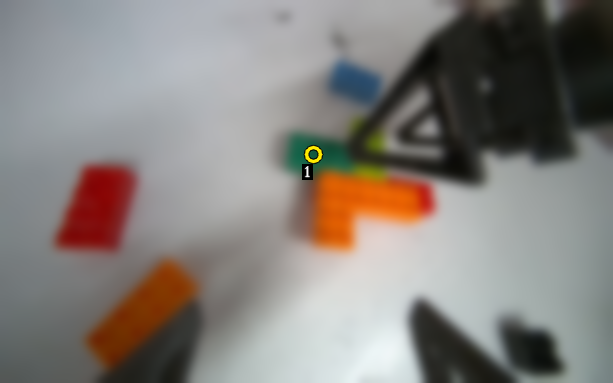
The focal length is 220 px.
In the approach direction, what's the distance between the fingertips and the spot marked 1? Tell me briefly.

Still 127 mm.

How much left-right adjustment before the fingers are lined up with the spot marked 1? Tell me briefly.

It's 8 mm right.

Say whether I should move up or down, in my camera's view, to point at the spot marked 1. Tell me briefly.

Looks like up.

